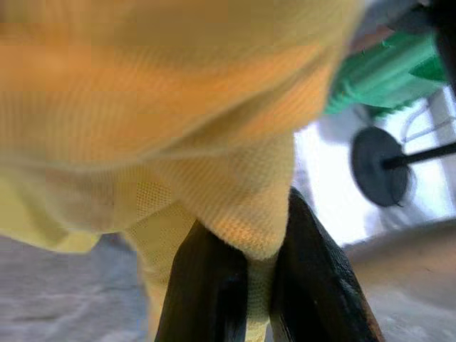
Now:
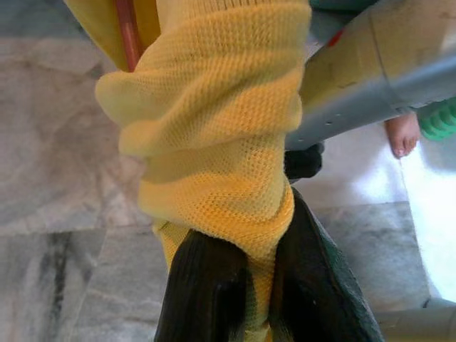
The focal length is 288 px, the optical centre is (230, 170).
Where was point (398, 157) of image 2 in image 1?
[298, 129]
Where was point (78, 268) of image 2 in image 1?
out of view
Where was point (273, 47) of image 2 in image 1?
moved
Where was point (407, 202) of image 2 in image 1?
[305, 170]
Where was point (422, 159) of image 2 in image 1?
[317, 131]
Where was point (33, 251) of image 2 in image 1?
out of view
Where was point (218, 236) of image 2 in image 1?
moved
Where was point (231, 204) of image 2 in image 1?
moved
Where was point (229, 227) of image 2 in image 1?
moved
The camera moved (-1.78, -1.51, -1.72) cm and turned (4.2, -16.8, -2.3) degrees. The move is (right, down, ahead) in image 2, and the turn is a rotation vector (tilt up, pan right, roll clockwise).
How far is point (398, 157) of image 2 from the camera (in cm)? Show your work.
In image 1: (298, 129)
Lens distortion: small
With the camera's turn undone = (298, 129) rotated by (-4.2, 16.8, 2.3) degrees = (397, 152)
Disparity in y = 152 − 157 = -5 px, too small to triangulate
Estimated depth ≈ 84.7 cm
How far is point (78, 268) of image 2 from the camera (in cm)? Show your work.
In image 1: out of view, so can't triangulate
Estimated depth ≈ 64.2 cm
